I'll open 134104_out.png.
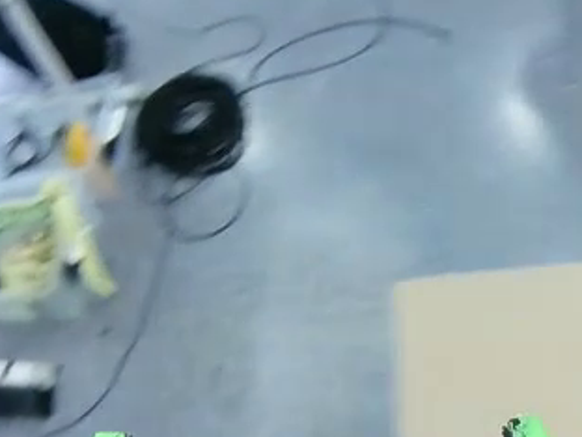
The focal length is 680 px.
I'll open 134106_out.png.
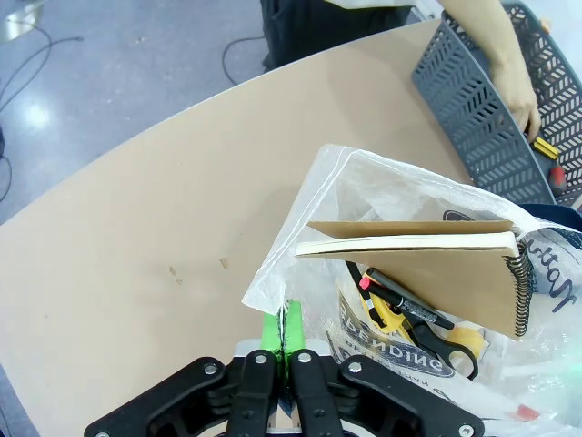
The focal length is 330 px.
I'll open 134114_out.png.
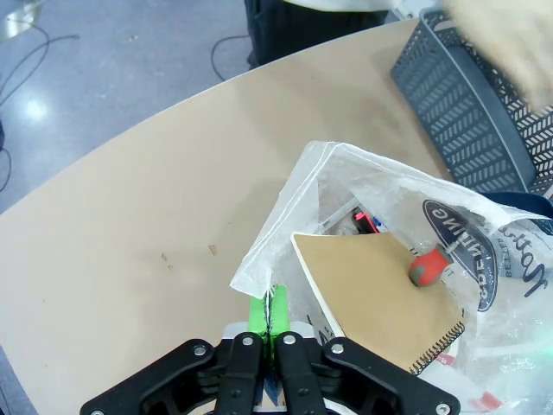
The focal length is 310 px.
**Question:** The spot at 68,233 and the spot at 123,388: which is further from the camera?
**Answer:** the spot at 68,233

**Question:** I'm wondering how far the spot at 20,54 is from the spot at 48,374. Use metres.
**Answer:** approx. 2.12 m

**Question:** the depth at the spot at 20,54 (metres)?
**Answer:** approx. 1.37 m

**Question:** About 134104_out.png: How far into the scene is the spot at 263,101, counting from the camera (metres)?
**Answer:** approx. 2.09 m

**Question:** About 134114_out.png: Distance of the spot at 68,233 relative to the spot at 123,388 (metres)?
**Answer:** approx. 0.34 m

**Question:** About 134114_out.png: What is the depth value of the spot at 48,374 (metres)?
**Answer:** approx. 0.30 m

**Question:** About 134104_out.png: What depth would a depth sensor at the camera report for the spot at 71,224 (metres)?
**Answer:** approx. 1.75 m

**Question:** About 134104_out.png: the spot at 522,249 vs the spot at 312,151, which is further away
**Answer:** the spot at 312,151

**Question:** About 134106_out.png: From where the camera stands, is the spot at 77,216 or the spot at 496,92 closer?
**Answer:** the spot at 496,92

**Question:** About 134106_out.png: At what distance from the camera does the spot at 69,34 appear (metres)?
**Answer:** approx. 1.40 m

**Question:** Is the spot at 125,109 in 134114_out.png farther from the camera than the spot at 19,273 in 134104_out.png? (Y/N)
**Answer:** N

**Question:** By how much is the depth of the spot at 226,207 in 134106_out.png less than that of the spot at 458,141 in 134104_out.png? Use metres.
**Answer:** 1.40 m

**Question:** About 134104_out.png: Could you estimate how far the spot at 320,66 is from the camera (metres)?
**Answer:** approx. 2.11 m

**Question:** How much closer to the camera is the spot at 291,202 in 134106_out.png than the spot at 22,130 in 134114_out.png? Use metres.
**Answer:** 0.92 m

